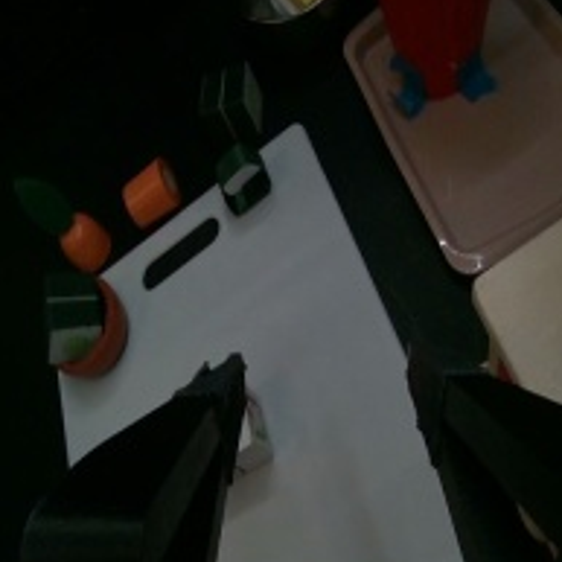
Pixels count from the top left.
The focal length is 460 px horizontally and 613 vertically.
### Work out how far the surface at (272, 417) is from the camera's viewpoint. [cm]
34.3 cm

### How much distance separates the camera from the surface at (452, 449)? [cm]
11.7 cm

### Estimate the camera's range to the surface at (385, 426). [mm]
309 mm

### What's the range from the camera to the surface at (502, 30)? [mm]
380 mm

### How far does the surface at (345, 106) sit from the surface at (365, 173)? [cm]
6.3 cm

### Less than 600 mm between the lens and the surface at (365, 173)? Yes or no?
yes

